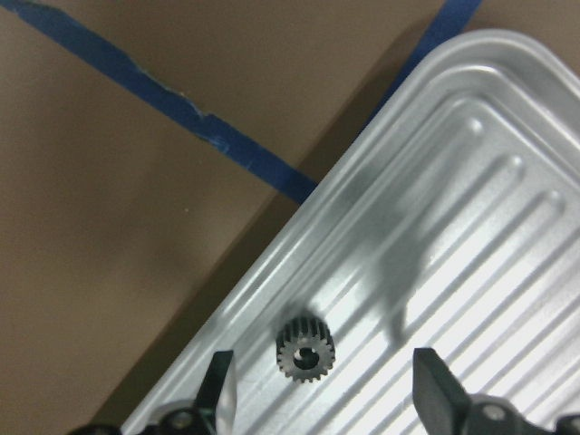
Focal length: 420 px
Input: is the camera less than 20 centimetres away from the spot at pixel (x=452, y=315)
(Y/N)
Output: Y
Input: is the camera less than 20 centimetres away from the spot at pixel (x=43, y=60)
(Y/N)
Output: Y
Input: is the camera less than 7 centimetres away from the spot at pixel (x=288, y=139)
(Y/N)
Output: N
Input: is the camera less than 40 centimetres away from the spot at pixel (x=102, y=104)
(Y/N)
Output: Y
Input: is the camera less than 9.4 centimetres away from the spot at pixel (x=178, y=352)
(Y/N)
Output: N
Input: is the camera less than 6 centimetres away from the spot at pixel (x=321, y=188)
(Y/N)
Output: N
